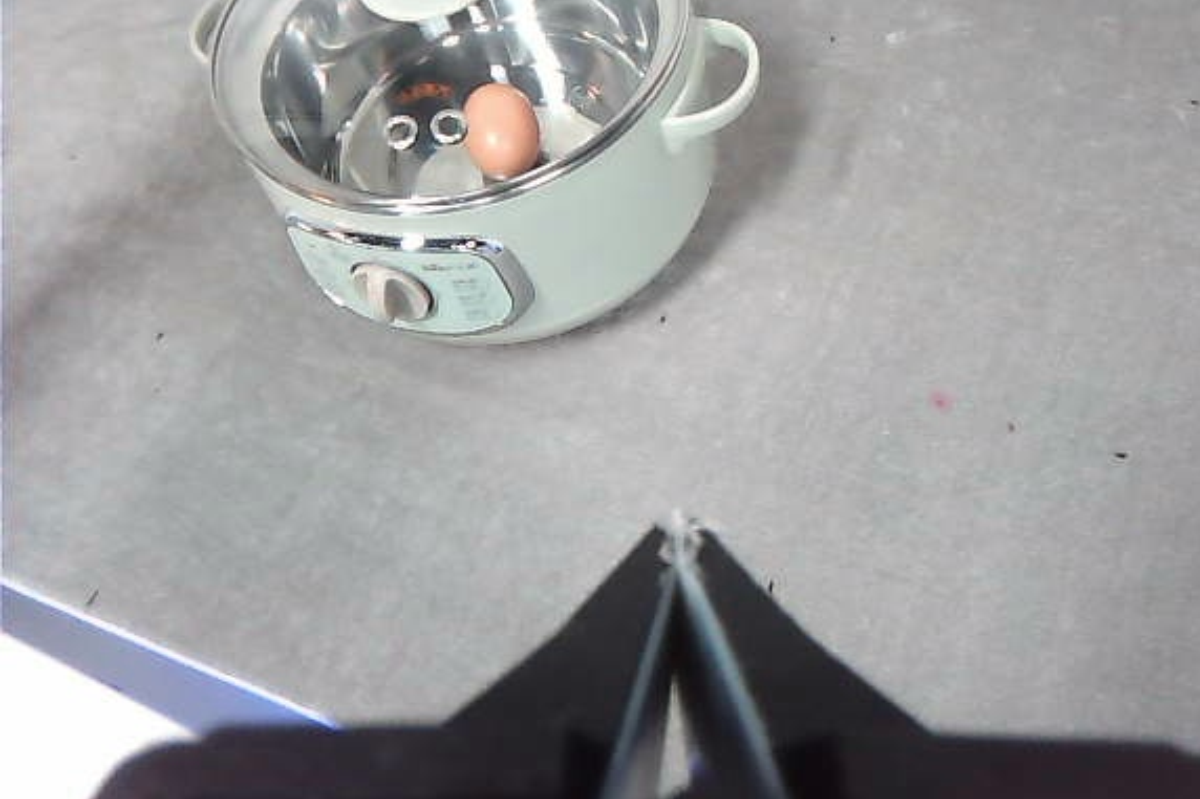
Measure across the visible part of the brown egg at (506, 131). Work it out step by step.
True size ≈ 3.7 cm
Opposite edges: (468, 131), (538, 131)
Apparent size = 538 - 468 = 70 px
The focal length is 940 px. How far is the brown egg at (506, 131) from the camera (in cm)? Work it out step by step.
Distance from the camera = focal length * true size / apparent size = 940 * 3.7 / 70 = 49.7 cm
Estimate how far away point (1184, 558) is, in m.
0.44
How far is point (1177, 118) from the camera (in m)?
0.56
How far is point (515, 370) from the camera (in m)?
0.53
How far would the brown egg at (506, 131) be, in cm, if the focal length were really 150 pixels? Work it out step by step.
Distance from the camera = focal length * true size / apparent size = 150 * 3.7 / 70 = 7.9 cm
